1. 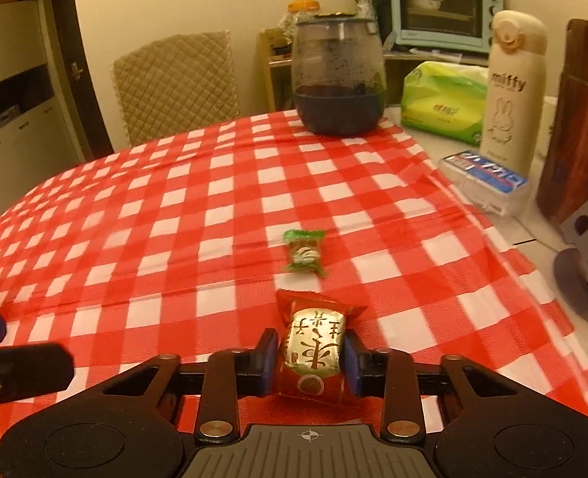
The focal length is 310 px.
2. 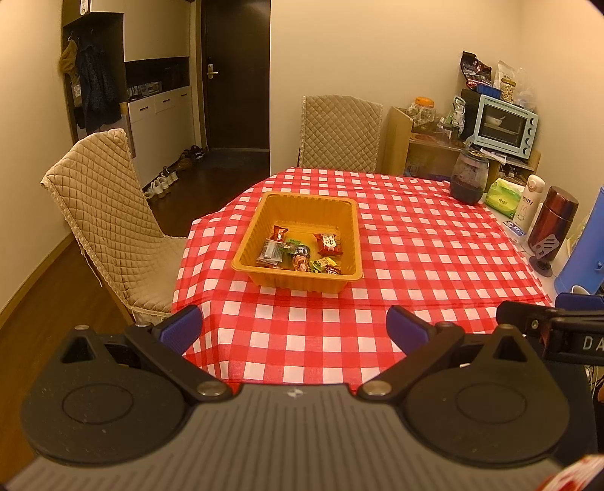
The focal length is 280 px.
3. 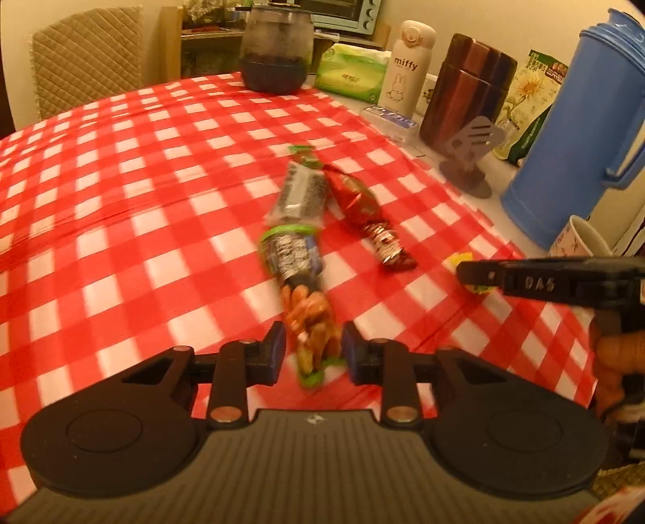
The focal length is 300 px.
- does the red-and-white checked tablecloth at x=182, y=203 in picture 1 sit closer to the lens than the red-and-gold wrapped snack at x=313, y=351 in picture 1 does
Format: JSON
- {"answer": false}
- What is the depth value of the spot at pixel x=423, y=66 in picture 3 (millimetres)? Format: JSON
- {"answer_mm": 403}
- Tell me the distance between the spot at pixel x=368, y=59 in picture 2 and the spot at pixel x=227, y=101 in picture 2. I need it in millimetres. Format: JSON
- {"answer_mm": 2218}
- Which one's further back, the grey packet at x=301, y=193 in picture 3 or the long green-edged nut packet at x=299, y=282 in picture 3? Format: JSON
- {"answer": "grey packet"}
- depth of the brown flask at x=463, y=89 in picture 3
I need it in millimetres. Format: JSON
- {"answer_mm": 357}
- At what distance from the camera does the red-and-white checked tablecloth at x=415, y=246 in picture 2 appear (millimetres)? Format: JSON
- {"answer_mm": 624}
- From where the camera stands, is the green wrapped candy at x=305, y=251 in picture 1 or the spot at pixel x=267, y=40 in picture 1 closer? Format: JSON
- {"answer": "green wrapped candy at x=305, y=251 in picture 1"}
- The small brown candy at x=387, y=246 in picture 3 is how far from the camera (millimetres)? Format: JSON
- {"answer_mm": 243}
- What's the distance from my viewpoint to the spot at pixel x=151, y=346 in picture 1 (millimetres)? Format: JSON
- {"answer_mm": 185}
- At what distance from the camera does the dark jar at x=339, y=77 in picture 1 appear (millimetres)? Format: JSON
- {"answer_mm": 359}
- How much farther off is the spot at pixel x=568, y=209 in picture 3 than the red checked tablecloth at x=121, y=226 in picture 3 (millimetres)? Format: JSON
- {"answer_mm": 56}
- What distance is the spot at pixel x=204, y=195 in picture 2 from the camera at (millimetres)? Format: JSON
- {"answer_mm": 2450}
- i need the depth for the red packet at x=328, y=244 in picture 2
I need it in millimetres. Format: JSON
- {"answer_mm": 577}
